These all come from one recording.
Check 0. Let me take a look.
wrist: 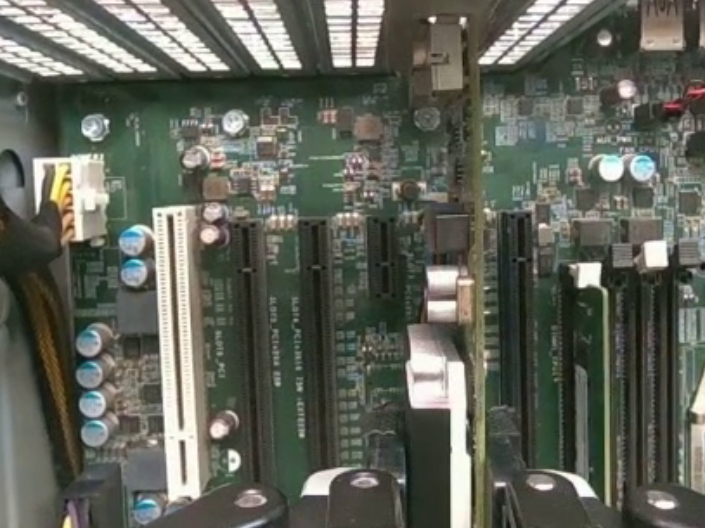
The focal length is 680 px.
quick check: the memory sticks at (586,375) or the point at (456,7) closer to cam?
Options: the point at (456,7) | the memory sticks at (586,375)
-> the point at (456,7)
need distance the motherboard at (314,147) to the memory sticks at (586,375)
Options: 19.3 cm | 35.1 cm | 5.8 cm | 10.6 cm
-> 10.6 cm
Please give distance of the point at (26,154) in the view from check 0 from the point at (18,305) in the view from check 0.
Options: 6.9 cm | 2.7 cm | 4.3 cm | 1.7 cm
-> 4.3 cm
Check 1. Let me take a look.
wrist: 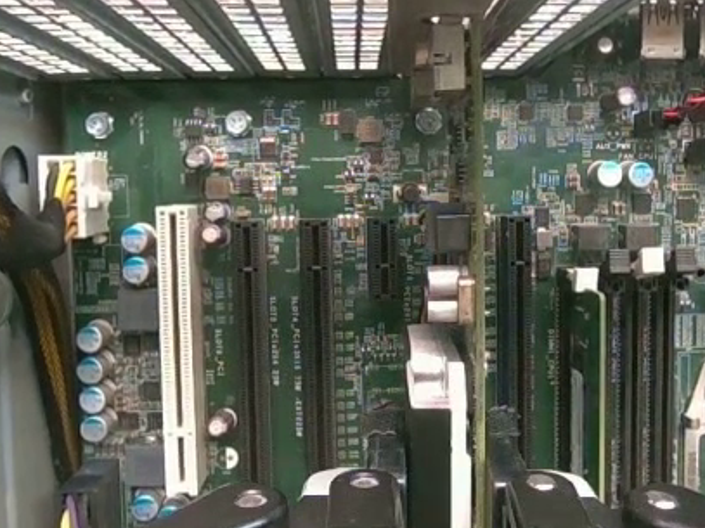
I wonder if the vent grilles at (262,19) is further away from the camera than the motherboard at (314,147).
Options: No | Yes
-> No
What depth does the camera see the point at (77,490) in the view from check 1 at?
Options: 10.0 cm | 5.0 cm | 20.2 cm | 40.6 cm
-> 20.2 cm
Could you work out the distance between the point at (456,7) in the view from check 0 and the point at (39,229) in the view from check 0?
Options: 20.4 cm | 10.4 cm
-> 10.4 cm
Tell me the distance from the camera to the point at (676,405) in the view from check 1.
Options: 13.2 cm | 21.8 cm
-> 21.8 cm
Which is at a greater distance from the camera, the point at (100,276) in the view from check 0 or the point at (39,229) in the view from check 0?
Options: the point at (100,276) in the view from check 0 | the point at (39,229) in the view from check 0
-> the point at (100,276) in the view from check 0
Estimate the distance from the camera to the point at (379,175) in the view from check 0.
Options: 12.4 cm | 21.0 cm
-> 21.0 cm
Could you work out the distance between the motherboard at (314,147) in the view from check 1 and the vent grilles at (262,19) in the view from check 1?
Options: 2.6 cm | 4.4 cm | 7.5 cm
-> 7.5 cm
